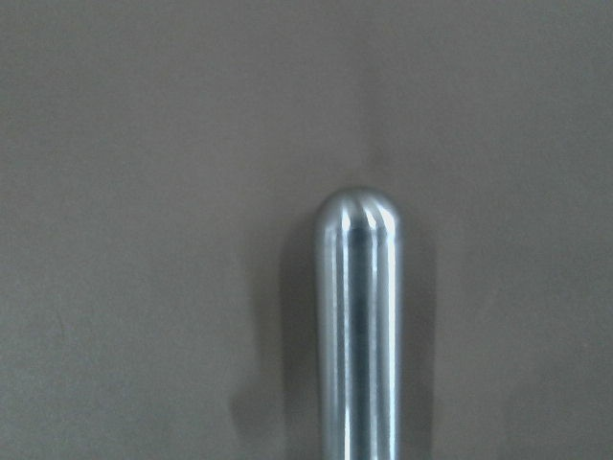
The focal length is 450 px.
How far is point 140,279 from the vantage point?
138mm

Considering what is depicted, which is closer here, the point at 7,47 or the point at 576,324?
the point at 7,47

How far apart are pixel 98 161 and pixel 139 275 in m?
0.036

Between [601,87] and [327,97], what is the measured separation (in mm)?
77

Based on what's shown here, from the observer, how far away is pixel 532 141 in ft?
0.421

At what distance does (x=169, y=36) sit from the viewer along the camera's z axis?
119 mm

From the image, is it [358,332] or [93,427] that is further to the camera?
[93,427]

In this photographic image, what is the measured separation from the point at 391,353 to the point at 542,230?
5.9 centimetres

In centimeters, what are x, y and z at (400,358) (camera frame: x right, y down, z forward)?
(3.1, 4.1, 14.6)

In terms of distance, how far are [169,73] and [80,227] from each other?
0.173 feet

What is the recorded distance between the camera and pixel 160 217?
132 mm

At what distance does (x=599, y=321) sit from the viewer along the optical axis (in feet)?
0.473

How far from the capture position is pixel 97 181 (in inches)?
5.09

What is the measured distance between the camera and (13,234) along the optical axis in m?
0.133

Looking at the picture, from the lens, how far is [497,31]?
4.73 inches

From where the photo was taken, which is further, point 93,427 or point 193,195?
point 93,427

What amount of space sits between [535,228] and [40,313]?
15.6 centimetres

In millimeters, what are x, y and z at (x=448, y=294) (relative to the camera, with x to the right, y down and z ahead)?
(45, 20, 141)

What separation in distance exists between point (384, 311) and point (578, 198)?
0.067 meters

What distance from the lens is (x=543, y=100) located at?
0.125 m

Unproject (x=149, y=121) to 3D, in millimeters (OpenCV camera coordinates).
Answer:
(-44, -31, 125)
